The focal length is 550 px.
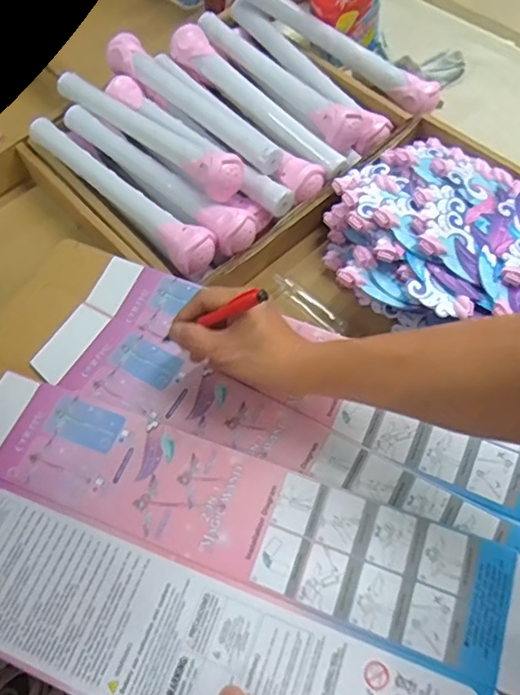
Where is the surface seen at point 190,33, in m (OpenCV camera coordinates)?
(-0.094, -0.424, 0.737)

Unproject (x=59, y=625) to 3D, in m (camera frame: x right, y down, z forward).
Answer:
(-0.149, 0.205, 0.411)

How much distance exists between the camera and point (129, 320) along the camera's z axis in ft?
1.796

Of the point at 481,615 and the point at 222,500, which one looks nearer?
the point at 481,615

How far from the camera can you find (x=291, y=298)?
645mm

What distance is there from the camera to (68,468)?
0.468m

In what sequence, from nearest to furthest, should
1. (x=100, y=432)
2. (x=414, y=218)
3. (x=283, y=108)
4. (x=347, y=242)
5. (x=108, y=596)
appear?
(x=108, y=596), (x=100, y=432), (x=414, y=218), (x=347, y=242), (x=283, y=108)

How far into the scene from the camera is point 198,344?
0.448m

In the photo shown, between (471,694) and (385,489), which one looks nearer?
(471,694)

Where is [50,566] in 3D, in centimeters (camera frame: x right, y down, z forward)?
(-16.4, 17.1, 43.2)

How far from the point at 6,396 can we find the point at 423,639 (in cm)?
39.7

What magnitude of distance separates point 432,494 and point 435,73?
0.608 metres

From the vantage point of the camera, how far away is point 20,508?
45.5cm

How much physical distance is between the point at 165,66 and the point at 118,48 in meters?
0.065

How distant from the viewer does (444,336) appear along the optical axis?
1.190ft

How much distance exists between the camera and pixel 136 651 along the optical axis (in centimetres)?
40.0

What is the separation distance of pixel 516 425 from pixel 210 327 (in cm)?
23.4

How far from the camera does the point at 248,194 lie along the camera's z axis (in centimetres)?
64.6

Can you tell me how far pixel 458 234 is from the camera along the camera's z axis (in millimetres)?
569

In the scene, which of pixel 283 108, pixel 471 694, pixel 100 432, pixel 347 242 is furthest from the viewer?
pixel 283 108

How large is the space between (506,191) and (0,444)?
576 mm

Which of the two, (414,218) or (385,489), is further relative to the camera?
(414,218)

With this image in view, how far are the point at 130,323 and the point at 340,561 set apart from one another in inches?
11.49
